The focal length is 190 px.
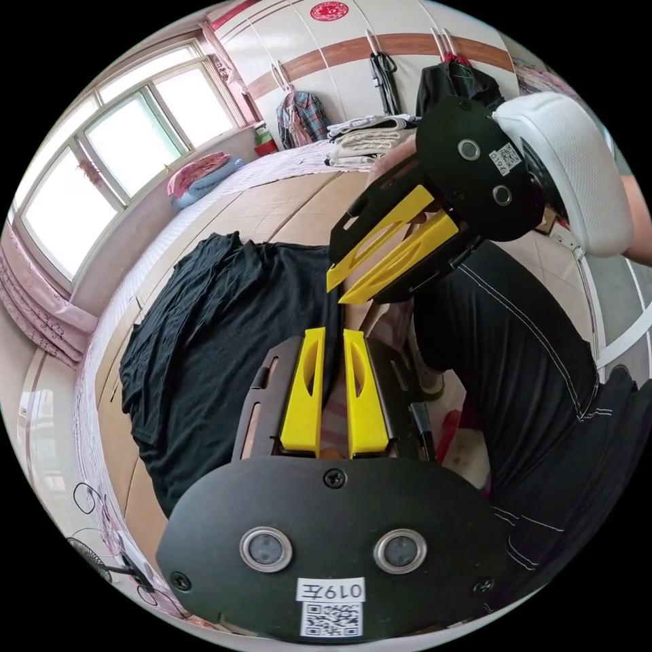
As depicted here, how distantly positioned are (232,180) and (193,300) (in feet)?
6.063

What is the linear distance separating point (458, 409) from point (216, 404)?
113.1cm

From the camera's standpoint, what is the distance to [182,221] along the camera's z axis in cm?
134.4

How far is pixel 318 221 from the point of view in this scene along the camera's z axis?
0.474 metres

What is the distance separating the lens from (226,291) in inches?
16.15

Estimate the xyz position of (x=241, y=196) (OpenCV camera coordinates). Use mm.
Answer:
(-507, -782, 889)

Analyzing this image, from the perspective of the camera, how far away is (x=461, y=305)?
317 mm

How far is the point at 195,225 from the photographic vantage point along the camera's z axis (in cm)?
95.3

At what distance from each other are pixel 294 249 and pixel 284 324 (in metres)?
0.192

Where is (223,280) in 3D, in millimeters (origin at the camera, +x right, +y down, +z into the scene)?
(-283, -137, 463)

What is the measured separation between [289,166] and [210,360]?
4.484 ft

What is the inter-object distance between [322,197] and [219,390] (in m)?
0.627

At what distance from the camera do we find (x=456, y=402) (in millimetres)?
896

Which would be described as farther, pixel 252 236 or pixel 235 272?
pixel 252 236

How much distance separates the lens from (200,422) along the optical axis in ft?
0.980

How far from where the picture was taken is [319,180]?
0.627 m

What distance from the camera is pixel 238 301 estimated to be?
0.400 metres

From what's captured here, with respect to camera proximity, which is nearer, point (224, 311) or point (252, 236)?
point (224, 311)

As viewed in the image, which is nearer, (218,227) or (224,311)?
(224,311)

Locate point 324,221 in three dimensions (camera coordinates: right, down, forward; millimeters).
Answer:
(-11, -295, 467)

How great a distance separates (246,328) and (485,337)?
467 millimetres

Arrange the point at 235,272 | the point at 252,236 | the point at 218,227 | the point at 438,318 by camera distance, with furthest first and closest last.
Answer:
the point at 218,227
the point at 252,236
the point at 235,272
the point at 438,318

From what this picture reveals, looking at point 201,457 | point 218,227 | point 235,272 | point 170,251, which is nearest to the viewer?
point 201,457
